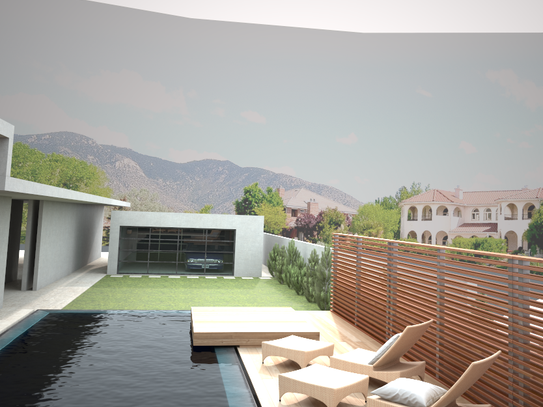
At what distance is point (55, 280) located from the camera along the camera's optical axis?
22.5 meters

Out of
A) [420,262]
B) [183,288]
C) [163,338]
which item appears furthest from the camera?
[183,288]

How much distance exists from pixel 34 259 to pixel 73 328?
1103 cm

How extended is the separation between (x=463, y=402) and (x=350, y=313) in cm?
491

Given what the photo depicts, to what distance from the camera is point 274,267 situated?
25471 millimetres

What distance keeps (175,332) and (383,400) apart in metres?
5.27

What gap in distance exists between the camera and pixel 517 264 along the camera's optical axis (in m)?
5.93

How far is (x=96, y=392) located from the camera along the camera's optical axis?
683 cm

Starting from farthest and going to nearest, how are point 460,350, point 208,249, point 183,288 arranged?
point 208,249 → point 183,288 → point 460,350

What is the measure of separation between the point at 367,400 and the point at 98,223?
29256 millimetres

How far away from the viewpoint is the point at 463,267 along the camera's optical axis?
42.2 meters

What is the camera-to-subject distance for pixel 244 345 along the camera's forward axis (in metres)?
9.27

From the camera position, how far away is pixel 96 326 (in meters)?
10.6

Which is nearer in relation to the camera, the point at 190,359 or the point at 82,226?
the point at 190,359

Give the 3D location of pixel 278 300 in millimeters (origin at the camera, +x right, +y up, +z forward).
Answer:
(254, -3142, 19022)

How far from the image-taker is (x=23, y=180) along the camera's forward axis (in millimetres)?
11325

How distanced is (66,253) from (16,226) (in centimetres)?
278

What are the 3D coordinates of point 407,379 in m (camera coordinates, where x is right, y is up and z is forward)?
(1.40, -1.80, 6.00)

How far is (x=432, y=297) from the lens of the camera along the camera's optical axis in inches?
309

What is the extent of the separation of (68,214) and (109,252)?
2728mm

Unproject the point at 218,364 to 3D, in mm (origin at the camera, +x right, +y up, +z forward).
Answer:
(-730, -2224, 8228)

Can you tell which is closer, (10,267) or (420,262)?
(420,262)

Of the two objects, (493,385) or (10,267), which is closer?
(493,385)
